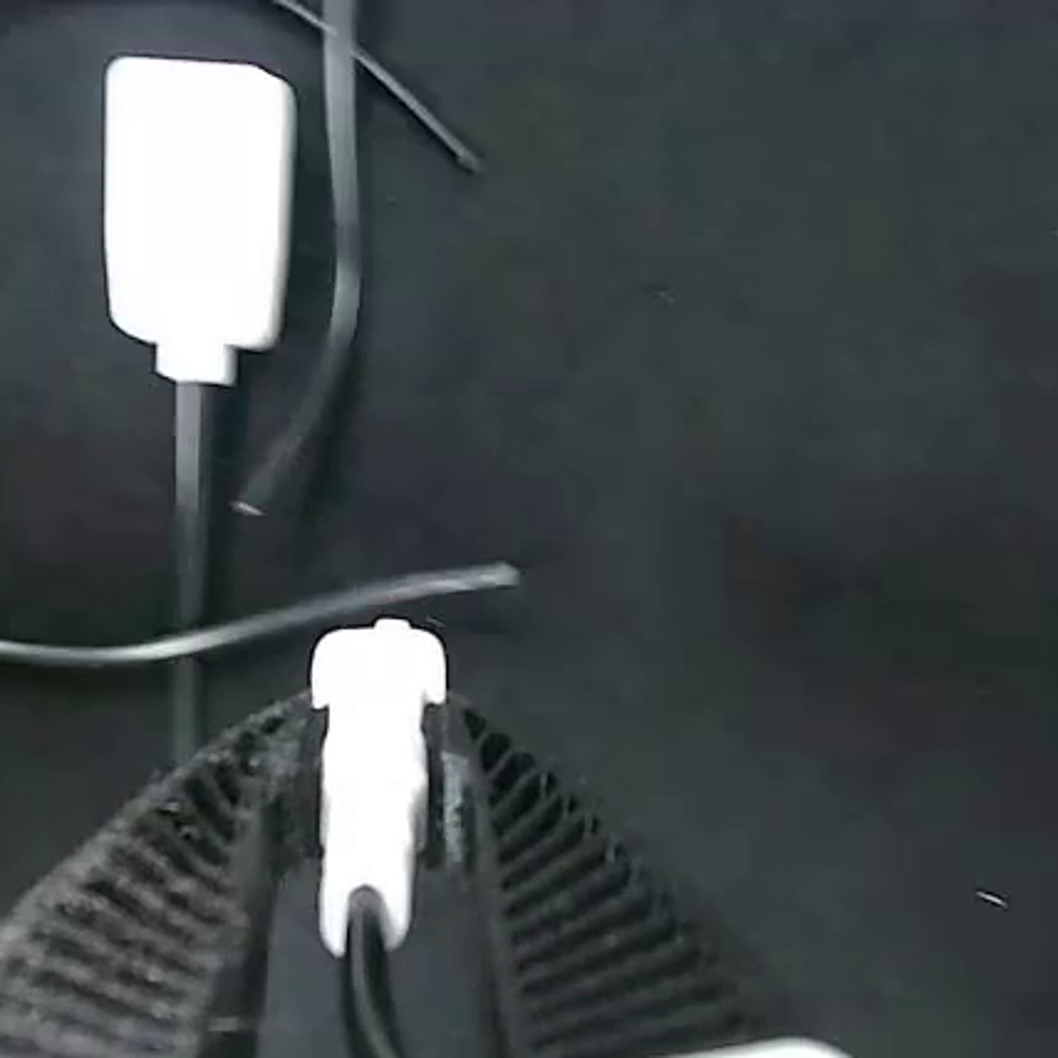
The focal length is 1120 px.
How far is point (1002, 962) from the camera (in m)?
0.254
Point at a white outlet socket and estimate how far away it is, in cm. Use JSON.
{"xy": [201, 201], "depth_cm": 21.0}
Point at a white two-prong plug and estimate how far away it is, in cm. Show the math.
Position in the image: (375, 804)
Opposite edges: (320, 787), (427, 787)
Size in the image = 427 - 320 = 107 px
Actual size ≈ 1.2 cm
Depth = focal length · actual size / size in the image = 1120 · 1.2 / 107 = 12.6 cm
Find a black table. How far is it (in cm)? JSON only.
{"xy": [843, 372], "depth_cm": 23.7}
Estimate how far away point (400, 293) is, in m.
0.231
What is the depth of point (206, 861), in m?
0.102
